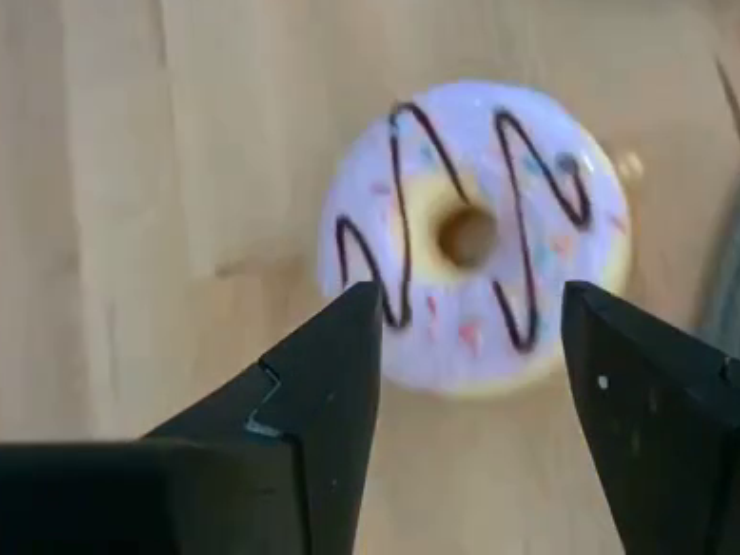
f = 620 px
Would moving the gripper 10 cm in its pointing direction leave it still before the lilac-frosted donut? Answer yes or no.
No.
Does the ray from the fingers go within 2.9 cm of the lilac-frosted donut? Answer yes or no.
Yes.
